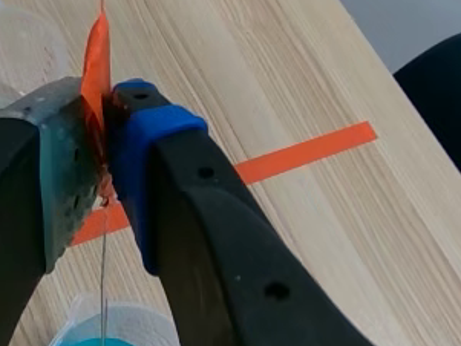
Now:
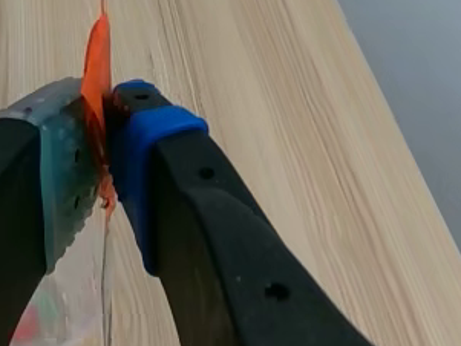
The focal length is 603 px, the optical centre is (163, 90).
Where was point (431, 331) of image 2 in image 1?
[332, 75]
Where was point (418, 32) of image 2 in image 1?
out of view
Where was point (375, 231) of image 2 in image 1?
[277, 8]
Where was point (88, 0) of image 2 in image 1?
out of view
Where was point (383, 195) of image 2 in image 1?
out of view
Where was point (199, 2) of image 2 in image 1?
out of view
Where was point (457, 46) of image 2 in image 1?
out of view
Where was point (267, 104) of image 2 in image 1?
out of view
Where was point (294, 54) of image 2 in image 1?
out of view
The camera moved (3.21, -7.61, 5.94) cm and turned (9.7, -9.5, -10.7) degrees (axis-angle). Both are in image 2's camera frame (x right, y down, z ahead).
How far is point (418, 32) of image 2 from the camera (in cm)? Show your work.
Same point in image 1: out of view, so can't triangulate
Depth by eye ≈ 88.5 cm
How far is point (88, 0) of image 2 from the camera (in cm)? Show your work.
Same point in image 1: out of view, so can't triangulate
Depth by eye ≈ 62.7 cm
